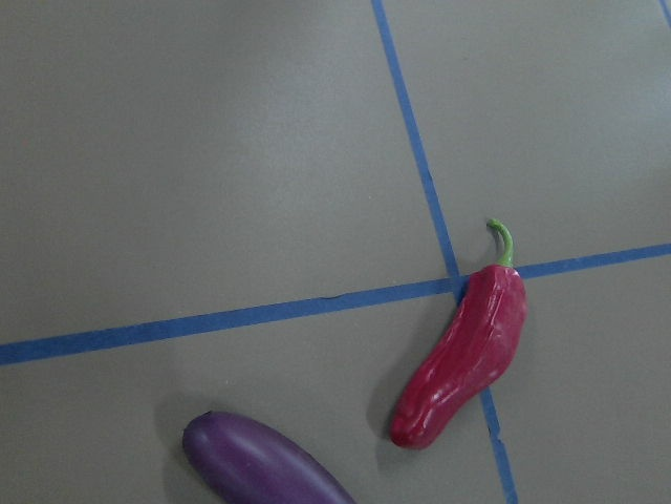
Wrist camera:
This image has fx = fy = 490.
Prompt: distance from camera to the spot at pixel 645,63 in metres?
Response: about 0.436 metres

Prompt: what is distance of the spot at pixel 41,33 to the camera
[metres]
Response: about 0.266 metres

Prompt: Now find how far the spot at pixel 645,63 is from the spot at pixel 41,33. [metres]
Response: about 0.475 metres

